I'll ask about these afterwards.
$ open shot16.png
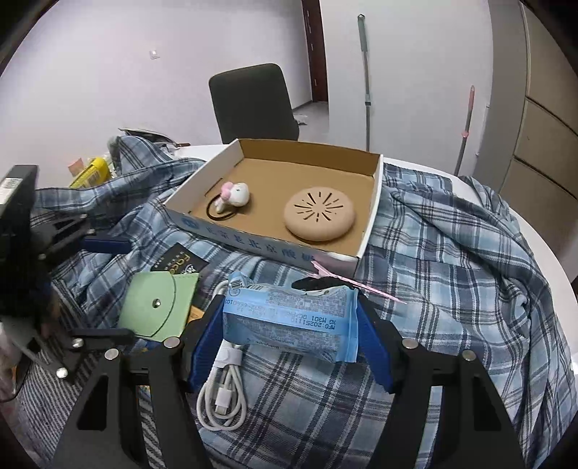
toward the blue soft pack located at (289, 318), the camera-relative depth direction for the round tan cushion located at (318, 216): closer
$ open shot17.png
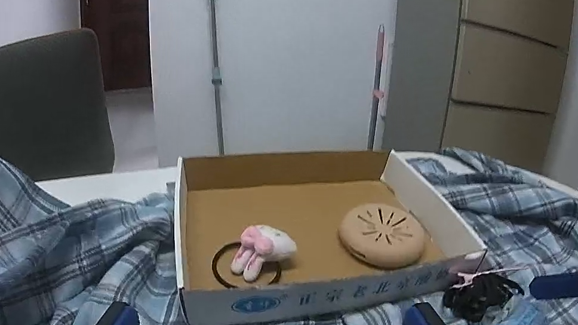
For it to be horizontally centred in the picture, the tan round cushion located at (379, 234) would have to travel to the left.
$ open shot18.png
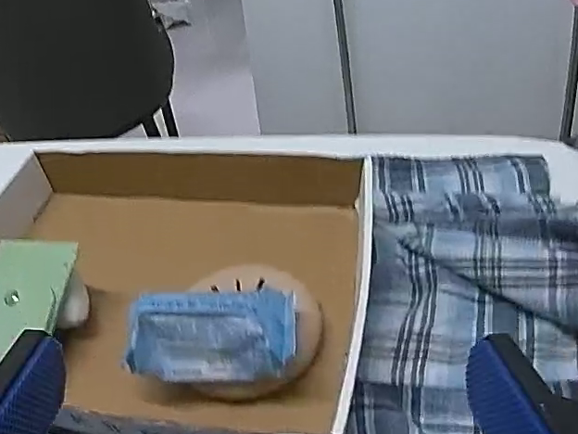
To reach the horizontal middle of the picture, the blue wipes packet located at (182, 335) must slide right.
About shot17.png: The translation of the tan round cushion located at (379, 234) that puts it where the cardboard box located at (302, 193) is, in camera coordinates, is 6 cm to the left, 4 cm up and 7 cm forward.
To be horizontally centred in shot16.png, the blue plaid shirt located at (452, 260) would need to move left.
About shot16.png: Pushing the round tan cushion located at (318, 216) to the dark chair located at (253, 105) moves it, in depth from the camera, farther
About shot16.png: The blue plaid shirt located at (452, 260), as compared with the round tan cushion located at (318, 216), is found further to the right in the image.
